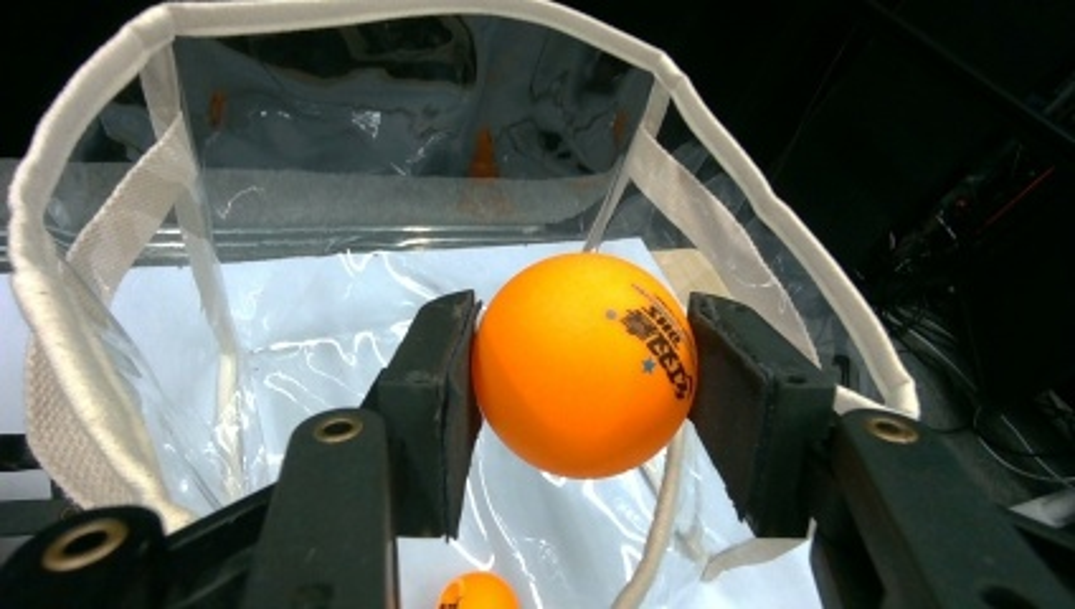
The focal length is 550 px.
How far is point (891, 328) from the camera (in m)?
1.602
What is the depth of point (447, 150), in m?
0.322
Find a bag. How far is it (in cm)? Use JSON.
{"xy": [308, 163], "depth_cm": 28.9}
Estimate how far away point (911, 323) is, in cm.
164.7
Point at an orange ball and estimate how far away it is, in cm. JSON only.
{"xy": [584, 364], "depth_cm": 8.4}
